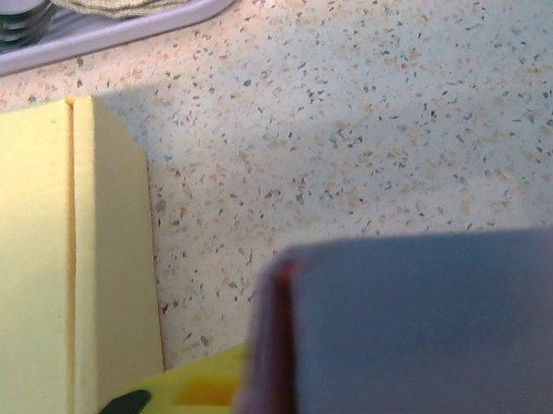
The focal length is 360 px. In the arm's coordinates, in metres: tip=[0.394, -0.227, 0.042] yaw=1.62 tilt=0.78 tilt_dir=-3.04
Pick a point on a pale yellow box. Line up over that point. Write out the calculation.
Pale yellow box: at (79, 315)
Where the gripper would land: (307, 350)
Error right in the picture ≈ -0.055 m
Error up in the picture ≈ 0.010 m
Picture right, in the arm's axes = (cos(yaw), sin(yaw)) = (cos(1.62), sin(1.62)) = (-0.049, 0.999)
Picture up, in the arm's axes = (-sin(yaw), cos(yaw)) = (-0.999, -0.049)
Move = error right × picture right + error up × picture up = -0.055 × (-0.049, 0.999) + 0.010 × (-0.999, -0.049) = (-0.007, -0.055) m
New position = tip + move = (0.394, -0.227) + (-0.007, -0.055) = (0.387, -0.282) m
Distance to move = √((-0.007)² + (-0.055)²) = 0.055 m
Lined up already (within 0.02 m)? 0.055 ≥ 0.02, so no
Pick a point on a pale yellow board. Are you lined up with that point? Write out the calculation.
Pale yellow board: at (35, 157)
Where the gripper would land: (307, 350)
Error right in the picture ≈ -0.076 m
Error up in the picture ≈ 0.053 m
Picture right, in the arm's axes = (cos(yaw), sin(yaw)) = (cos(1.62), sin(1.62)) = (-0.049, 0.999)
Picture up, in the arm's axes = (-sin(yaw), cos(yaw)) = (-0.999, -0.049)
Move = error right × picture right + error up × picture up = -0.076 × (-0.049, 0.999) + 0.053 × (-0.999, -0.049) = (-0.049, -0.079) m
New position = tip + move = (0.394, -0.227) + (-0.049, -0.079) = (0.345, -0.306) m
Distance to move = √((-0.049)² + (-0.079)²) = 0.093 m
Lined up (within 0.02 m)? 0.093 ≥ 0.02, so no
